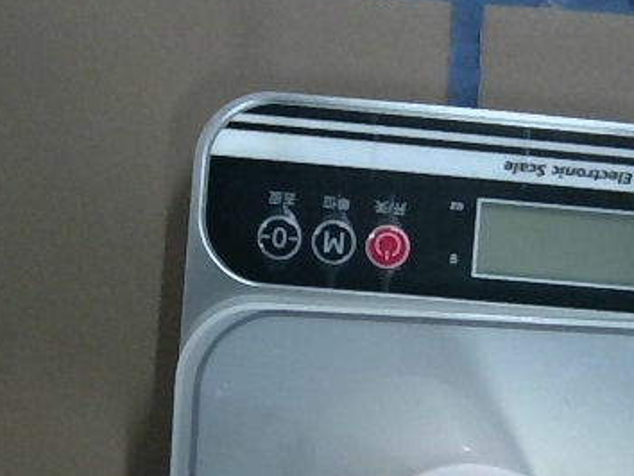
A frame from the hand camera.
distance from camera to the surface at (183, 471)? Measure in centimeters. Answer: 20.9 cm.
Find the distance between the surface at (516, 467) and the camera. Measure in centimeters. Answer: 21.5 cm.
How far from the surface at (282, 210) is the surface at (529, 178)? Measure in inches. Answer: 2.7 in.
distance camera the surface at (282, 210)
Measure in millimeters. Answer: 225 mm.
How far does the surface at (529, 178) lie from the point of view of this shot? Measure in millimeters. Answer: 229 mm.
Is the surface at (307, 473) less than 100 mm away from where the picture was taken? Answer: No.
